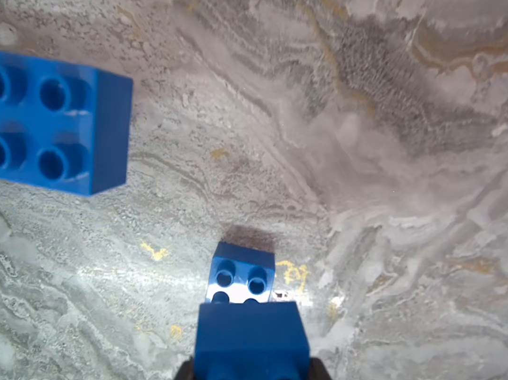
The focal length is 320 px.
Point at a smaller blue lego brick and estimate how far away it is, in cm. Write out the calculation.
Position in the image: (251, 357)
Opposite edges: (195, 376), (306, 373)
Size in pixels = sqrt((306 - 195)**2 + (376 - 373)**2) = 111 px
Real size ~ 3.0 cm
Depth = focal length * real size / size in pixels = 320 * 3.0 / 111 = 8.6 cm
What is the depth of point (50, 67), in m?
0.080
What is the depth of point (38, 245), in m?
0.181
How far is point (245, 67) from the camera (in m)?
0.156
